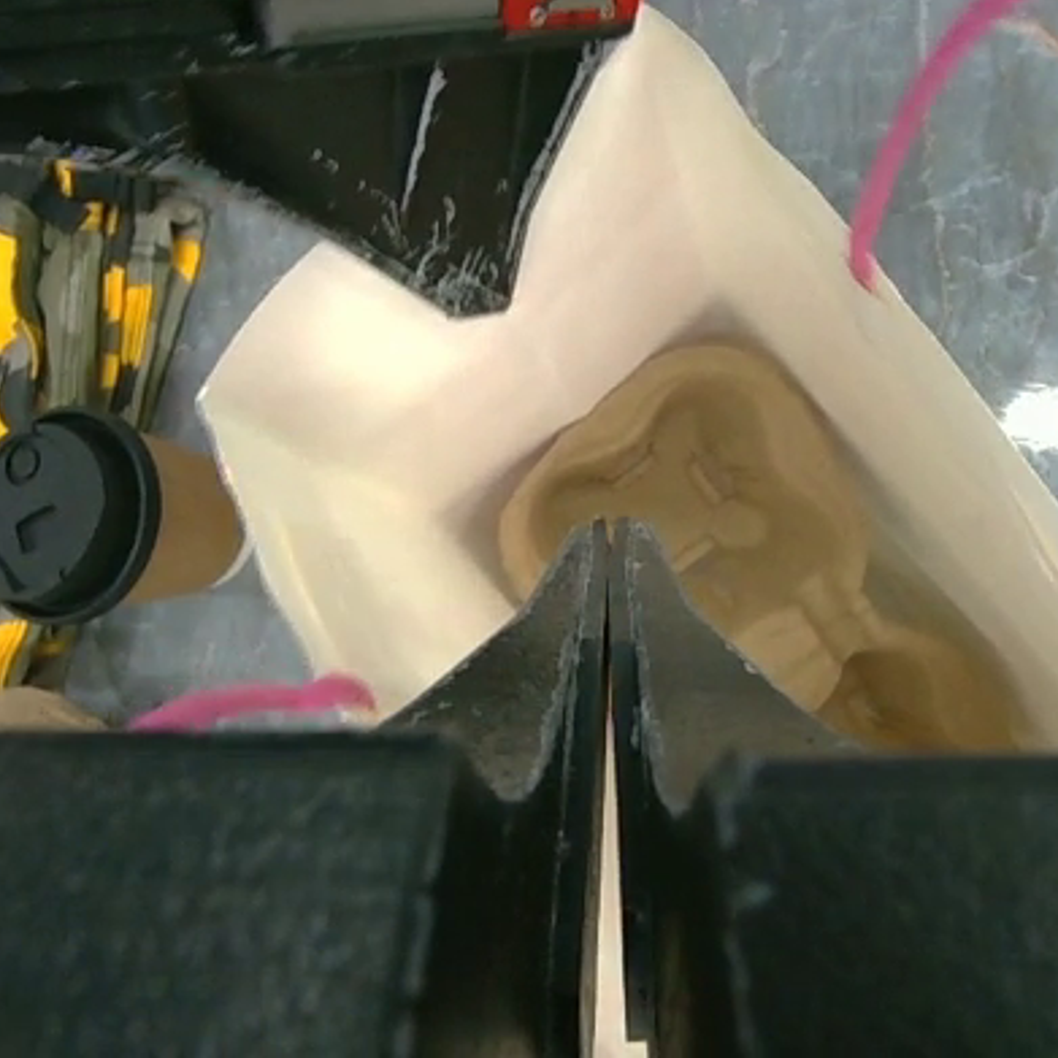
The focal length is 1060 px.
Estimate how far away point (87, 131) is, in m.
0.14
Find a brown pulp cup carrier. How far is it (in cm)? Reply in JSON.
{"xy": [710, 450], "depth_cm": 34.4}
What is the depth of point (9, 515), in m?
0.42
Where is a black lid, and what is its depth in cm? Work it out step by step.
Position in the image: (60, 523)
Edge pixels: (63, 412), (63, 623)
Apparent span = 623 - 412 = 211 px
Real span ~ 8.5 cm
Distance = focal length * real span / apparent span = 1060 * 8.5 / 211 = 42.7 cm
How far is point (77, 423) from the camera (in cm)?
43.0
